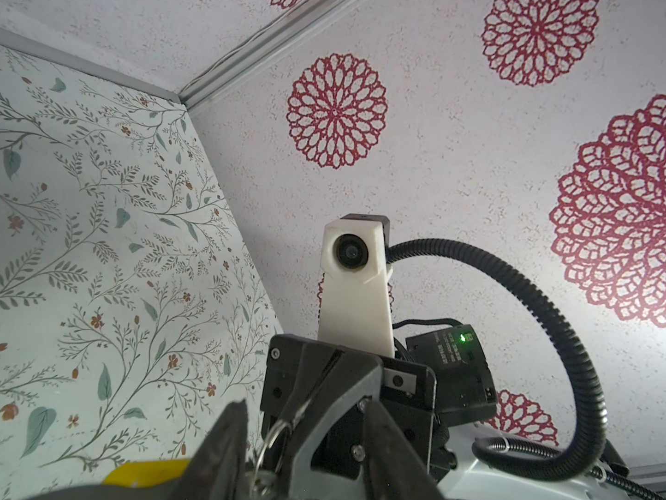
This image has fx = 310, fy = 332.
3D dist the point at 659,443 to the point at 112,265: 101 cm.
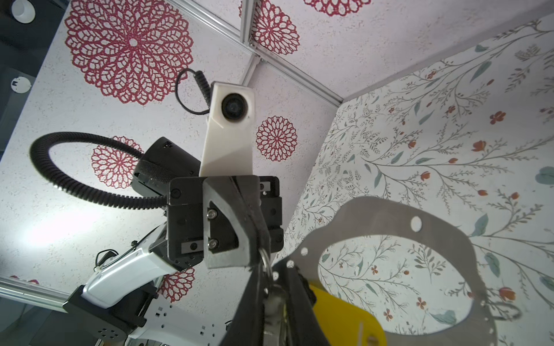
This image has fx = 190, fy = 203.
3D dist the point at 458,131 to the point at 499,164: 8 cm.
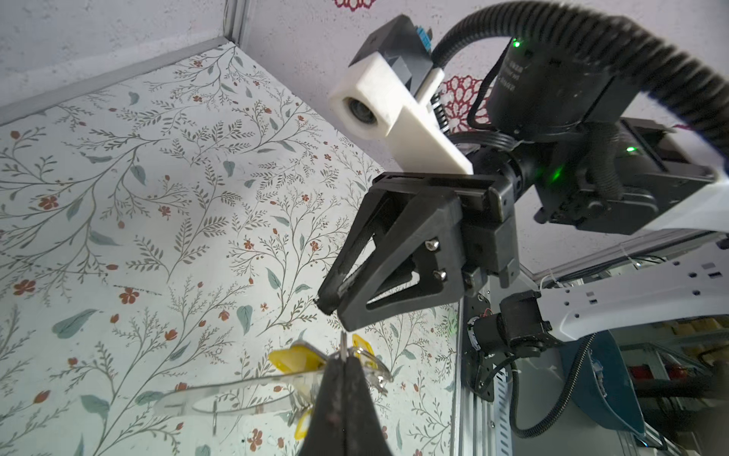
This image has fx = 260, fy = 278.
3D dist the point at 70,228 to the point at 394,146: 36 cm.
